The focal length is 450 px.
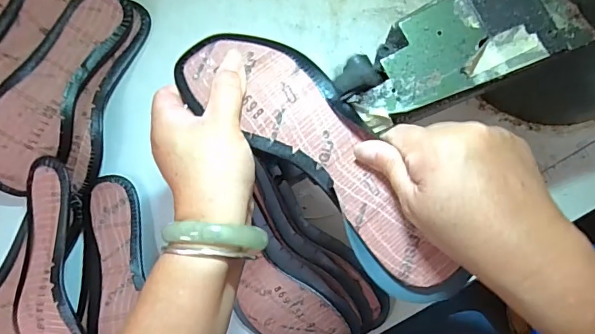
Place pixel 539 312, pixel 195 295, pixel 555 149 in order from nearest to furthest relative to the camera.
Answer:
pixel 539 312 → pixel 195 295 → pixel 555 149

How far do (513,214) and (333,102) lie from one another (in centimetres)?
13.7

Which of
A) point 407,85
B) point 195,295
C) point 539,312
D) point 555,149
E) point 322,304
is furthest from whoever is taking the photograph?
point 555,149

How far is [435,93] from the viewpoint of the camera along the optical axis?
31.5 centimetres

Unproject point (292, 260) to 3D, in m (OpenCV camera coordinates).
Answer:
(-0.005, 0.093, 0.437)

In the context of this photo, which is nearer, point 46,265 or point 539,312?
point 539,312

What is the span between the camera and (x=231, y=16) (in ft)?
1.691

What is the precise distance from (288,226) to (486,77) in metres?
0.234

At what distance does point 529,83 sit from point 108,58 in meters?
0.463

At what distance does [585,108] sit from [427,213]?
12.90 inches

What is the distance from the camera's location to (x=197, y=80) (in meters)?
0.336

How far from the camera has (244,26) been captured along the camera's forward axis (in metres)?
0.514

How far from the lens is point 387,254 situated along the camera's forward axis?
0.935 feet

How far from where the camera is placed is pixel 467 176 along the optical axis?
0.230m

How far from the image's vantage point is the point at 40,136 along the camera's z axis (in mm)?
462

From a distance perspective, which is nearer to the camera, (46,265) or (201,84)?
(201,84)

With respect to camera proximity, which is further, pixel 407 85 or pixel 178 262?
pixel 407 85

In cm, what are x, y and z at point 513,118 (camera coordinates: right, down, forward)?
(23.9, -5.4, 48.7)

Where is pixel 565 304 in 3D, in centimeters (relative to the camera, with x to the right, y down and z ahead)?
(13.4, 6.9, 21.6)

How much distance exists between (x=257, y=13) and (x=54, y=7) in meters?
0.207

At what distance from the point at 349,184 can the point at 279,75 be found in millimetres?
92

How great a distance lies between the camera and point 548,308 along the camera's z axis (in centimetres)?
21.9

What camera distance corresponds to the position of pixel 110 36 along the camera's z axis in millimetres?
489
